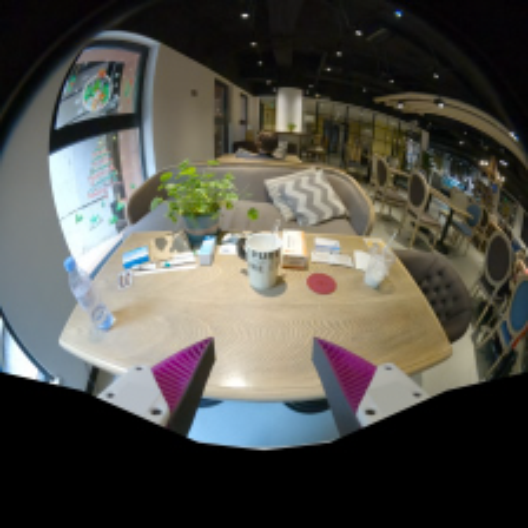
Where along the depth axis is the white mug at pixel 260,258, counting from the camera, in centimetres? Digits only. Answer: 49.5
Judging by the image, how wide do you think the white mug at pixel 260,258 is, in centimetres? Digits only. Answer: 8.2
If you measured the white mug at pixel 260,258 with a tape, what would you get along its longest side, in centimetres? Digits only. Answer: 14.6
